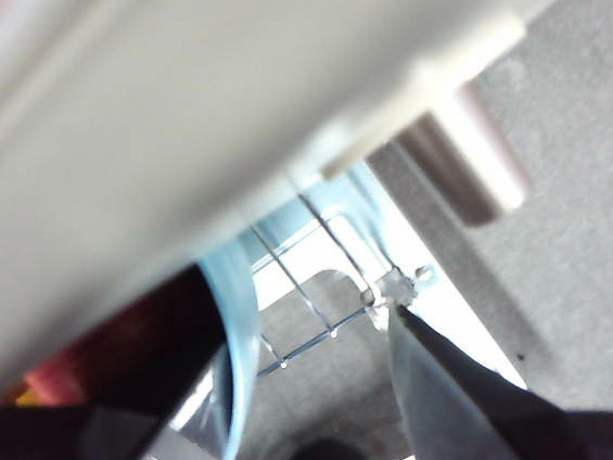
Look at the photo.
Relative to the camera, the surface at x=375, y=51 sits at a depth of 7 centimetres.
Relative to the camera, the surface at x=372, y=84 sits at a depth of 7 centimetres.
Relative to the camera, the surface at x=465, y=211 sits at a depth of 7 centimetres.
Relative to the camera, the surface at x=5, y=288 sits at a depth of 10 centimetres.
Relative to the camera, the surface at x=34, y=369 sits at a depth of 10 centimetres.
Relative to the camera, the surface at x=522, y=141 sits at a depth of 21 centimetres.
